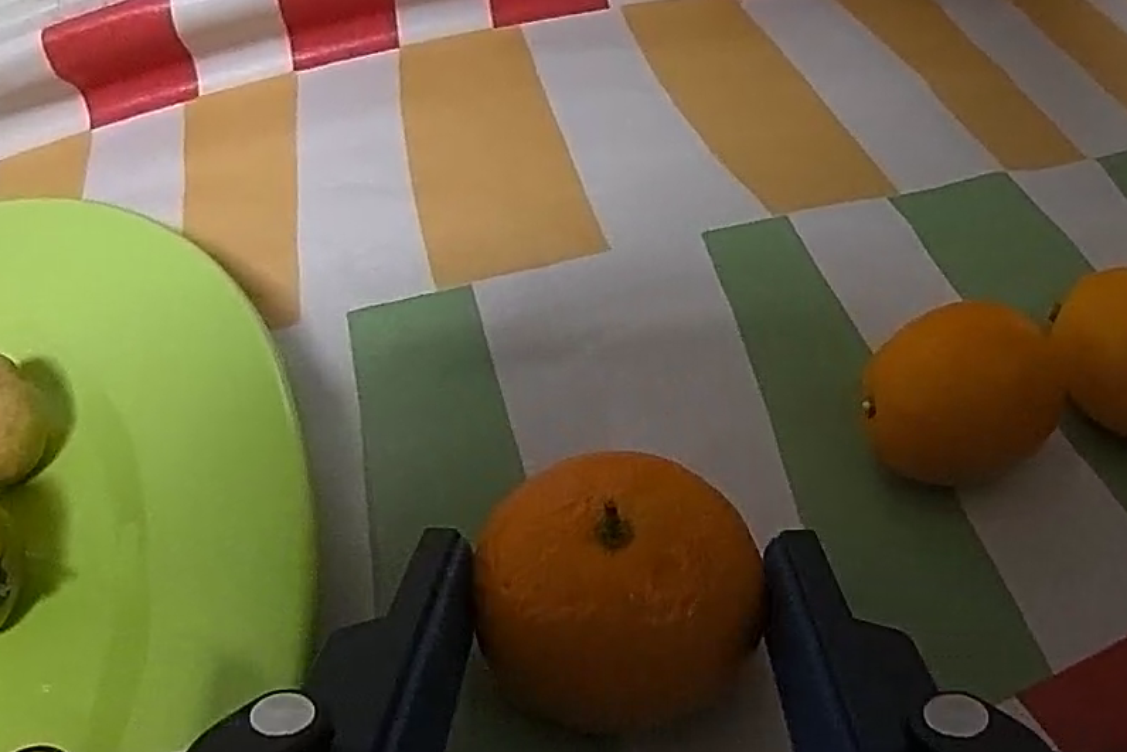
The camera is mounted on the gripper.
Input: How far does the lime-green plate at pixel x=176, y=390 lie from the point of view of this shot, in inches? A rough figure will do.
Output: 6 in or so.
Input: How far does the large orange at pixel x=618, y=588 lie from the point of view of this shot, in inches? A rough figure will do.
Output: 4 in or so.
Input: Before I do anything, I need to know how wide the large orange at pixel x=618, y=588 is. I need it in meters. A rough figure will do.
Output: Looks like 0.04 m.
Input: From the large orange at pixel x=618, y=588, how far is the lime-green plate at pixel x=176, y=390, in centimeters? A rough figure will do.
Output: approx 9 cm
